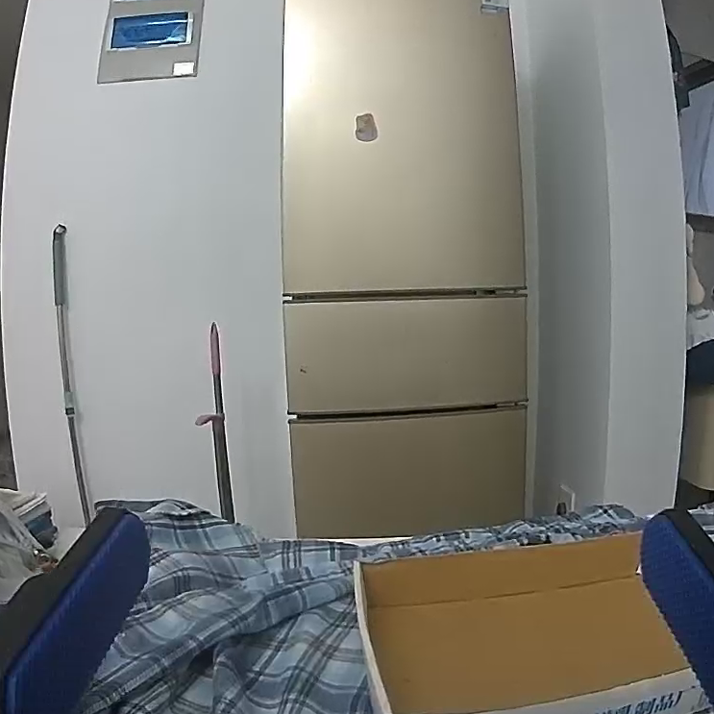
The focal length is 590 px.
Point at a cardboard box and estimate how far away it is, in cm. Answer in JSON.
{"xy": [517, 652], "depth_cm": 34.4}
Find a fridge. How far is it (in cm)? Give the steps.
Position in the image: (405, 213)
Edges: (284, 244), (523, 236)
Size in pixels = sqrt((523 - 284)^2 + (244 - 236)^2) = 239 px
True size ≈ 51.4 cm
Distance from the camera = focal length * true size / size in pixels = 590 * 51.4 / 239 = 126.9 cm
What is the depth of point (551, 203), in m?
1.724
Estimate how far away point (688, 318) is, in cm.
147.4
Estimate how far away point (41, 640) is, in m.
0.065
